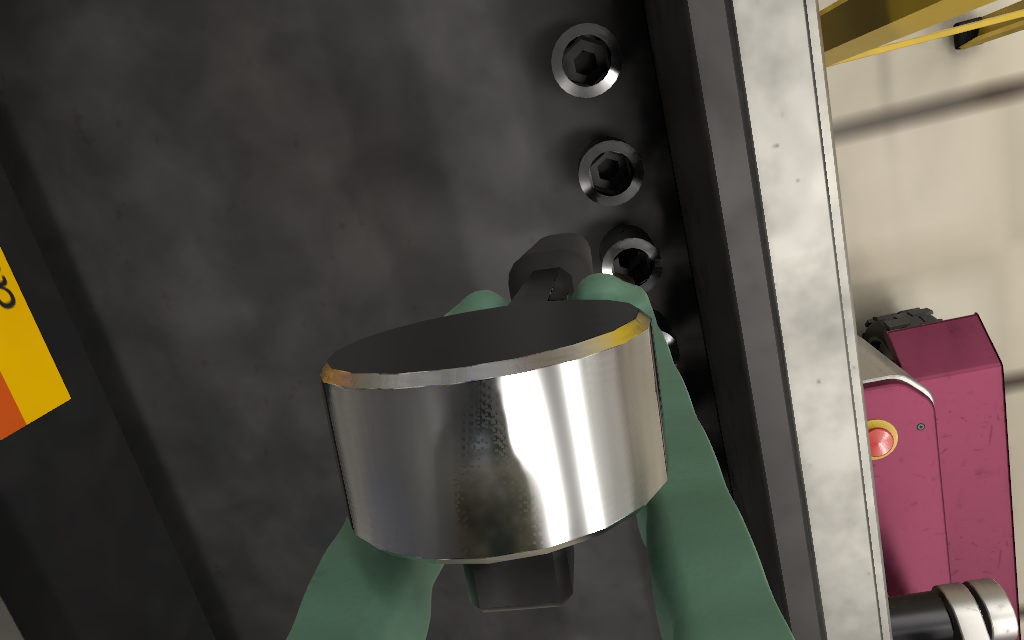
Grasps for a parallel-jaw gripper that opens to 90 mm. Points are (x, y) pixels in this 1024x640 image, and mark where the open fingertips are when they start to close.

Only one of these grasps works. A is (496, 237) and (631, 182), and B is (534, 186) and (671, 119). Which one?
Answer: B

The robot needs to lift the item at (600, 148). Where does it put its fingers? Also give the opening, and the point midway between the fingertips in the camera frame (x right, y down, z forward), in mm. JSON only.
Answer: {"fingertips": [[563, 193], [653, 140]], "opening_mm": 52, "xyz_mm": [49, -78, 349]}

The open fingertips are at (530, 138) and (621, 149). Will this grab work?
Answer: No

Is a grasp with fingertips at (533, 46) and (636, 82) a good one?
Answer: Yes

